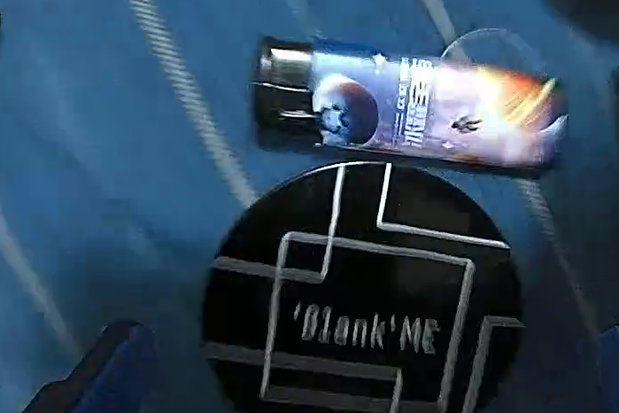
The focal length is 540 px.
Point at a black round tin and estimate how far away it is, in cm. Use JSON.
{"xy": [362, 315], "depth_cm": 12.3}
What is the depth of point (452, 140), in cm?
11.9
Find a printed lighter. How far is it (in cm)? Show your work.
Location: (415, 102)
Endpoints: (403, 155), (417, 57)
Span in the image = √((417 − 403)² + (155 − 57)²) = 99 px
Actual span ≈ 2.2 cm
Distance from the camera = focal length × actual span ÷ span in the image = 540 × 2.2 ÷ 99 = 12.0 cm
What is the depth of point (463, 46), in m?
0.125
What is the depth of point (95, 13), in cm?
11.2
